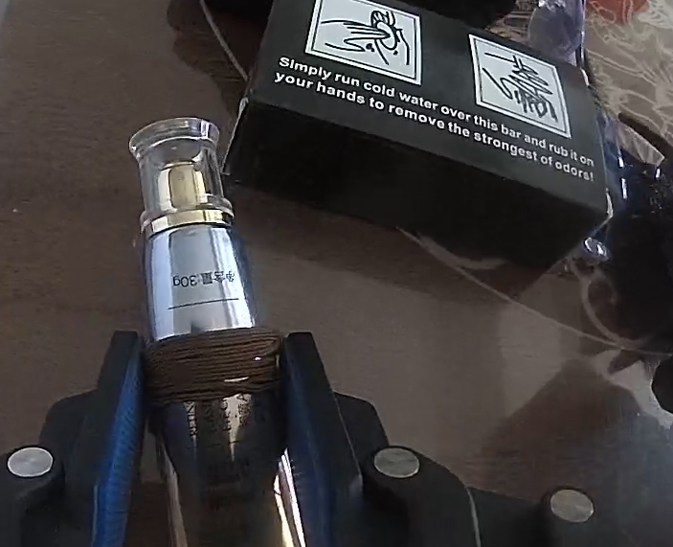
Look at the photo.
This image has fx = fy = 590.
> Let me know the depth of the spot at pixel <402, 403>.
14.7 cm
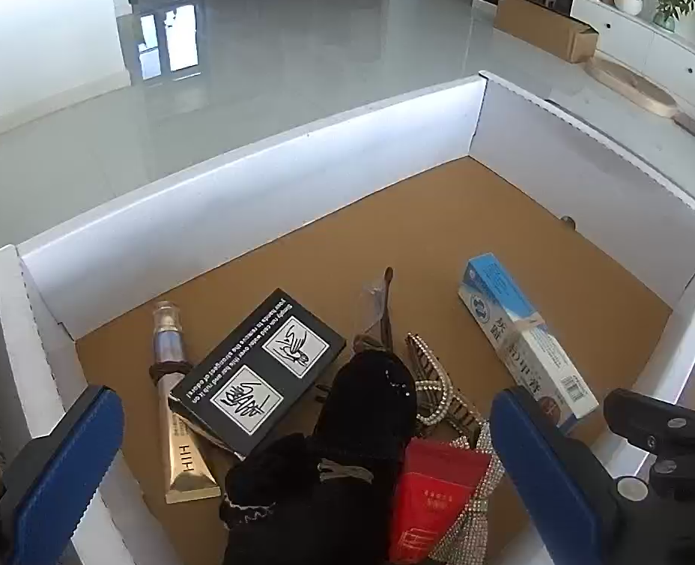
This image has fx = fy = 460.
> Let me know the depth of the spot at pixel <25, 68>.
134.3 cm
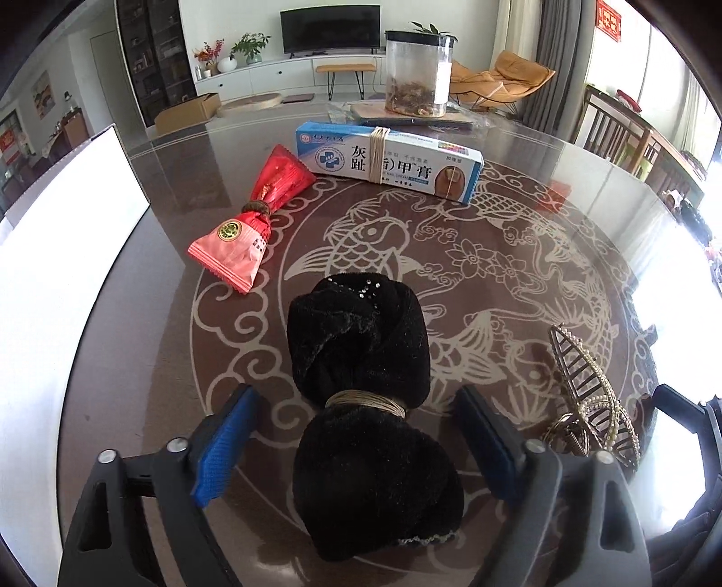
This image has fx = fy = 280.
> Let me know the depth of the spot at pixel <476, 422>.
8.9 cm
